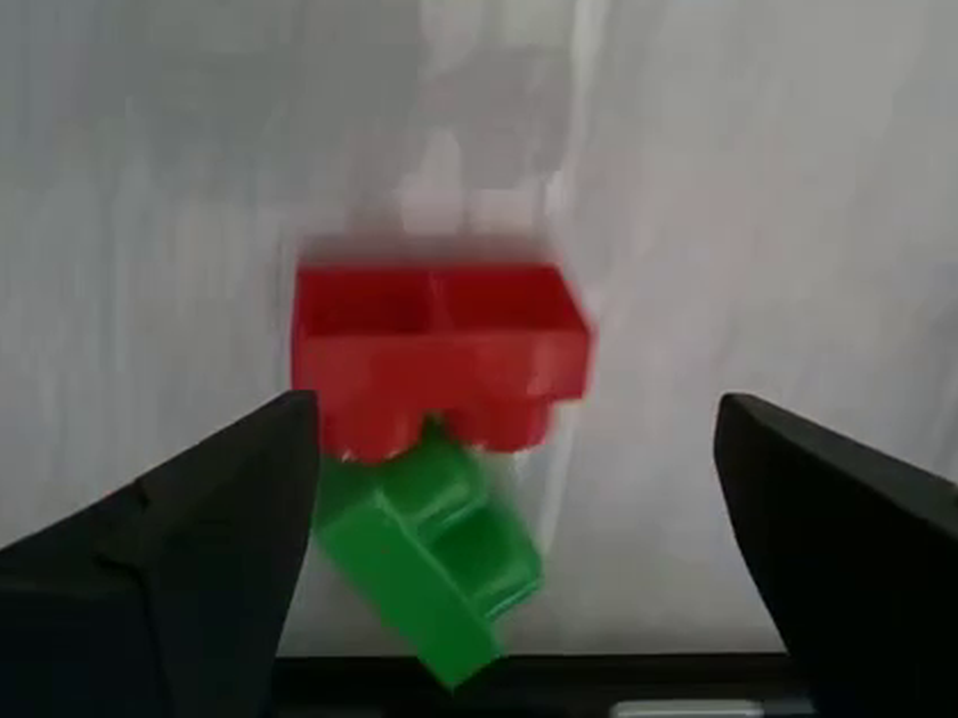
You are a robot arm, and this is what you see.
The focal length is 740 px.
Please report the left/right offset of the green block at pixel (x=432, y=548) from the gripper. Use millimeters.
Left 16 millimeters.
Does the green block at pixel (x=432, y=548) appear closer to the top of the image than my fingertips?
No.
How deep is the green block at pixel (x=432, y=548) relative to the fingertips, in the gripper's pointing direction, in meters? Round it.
~0.06 meters.
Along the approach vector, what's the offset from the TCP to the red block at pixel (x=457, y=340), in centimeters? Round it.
~5 centimeters.
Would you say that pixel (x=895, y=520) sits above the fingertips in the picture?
No.
